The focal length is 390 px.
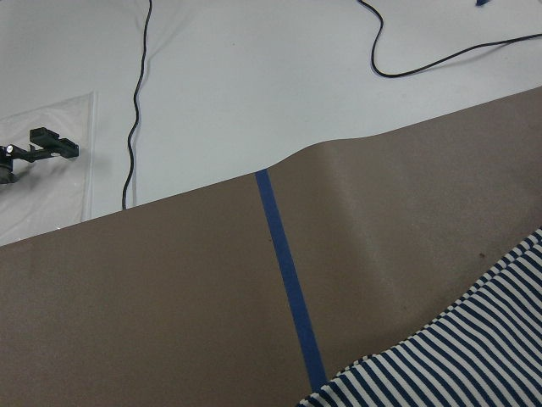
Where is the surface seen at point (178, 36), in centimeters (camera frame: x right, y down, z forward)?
(-14.6, -26.5, 61.6)

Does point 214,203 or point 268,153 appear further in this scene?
point 268,153

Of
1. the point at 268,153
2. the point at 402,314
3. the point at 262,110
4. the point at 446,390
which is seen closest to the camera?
the point at 446,390

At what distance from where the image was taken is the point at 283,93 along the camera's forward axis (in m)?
0.51

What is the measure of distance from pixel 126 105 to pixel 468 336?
19.92 inches

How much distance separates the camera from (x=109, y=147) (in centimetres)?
51.3

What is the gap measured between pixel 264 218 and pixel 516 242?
0.547 ft

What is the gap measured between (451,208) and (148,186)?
1.097 ft

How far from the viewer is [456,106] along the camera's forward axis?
0.45 m

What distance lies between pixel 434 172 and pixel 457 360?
13.8cm

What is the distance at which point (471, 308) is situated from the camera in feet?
0.72

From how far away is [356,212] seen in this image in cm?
28.1

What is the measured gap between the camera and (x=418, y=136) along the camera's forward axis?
0.31 meters

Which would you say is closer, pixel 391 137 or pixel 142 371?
pixel 142 371

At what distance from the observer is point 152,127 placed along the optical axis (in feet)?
1.70

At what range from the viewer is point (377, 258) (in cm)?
26.0

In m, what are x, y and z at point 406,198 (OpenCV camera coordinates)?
(0.096, -0.005, 0.280)

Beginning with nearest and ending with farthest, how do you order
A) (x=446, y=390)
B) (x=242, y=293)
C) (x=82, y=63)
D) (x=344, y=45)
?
(x=446, y=390)
(x=242, y=293)
(x=344, y=45)
(x=82, y=63)

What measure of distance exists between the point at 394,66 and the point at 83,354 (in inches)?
18.20

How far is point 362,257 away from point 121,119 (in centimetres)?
41.2

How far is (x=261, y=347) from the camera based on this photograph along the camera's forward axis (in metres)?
0.24

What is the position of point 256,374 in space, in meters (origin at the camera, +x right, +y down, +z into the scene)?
(-0.009, 0.101, 0.236)

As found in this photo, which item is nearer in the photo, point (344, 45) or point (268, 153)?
point (268, 153)
